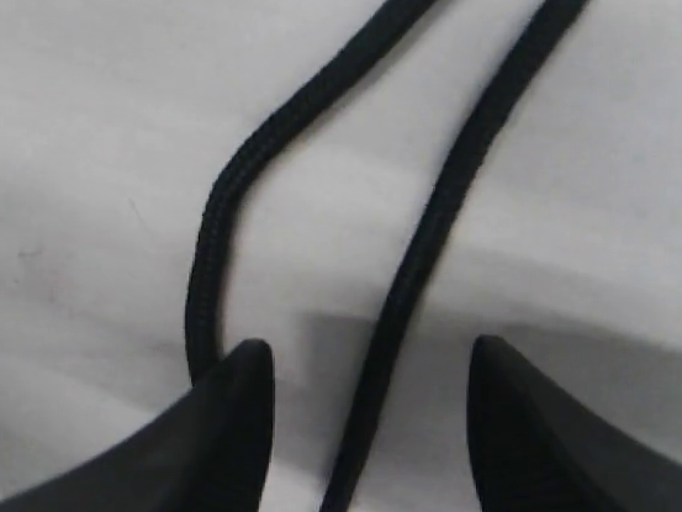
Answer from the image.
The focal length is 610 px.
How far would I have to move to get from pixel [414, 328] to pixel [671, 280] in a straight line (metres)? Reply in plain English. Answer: 0.051 m
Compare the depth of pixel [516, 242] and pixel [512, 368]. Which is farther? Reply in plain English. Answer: Farther: pixel [516, 242]
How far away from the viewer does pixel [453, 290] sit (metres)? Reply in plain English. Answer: 0.128 m or so.
